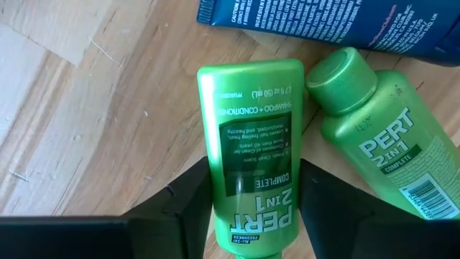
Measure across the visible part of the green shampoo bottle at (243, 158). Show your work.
Physical size ≈ 3.3 cm
Opposite edges: (208, 158), (299, 158)
Size in pixels = 299 - 208 = 91 px
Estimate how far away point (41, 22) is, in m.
0.077
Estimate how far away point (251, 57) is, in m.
0.089
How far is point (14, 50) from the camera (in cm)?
7.9
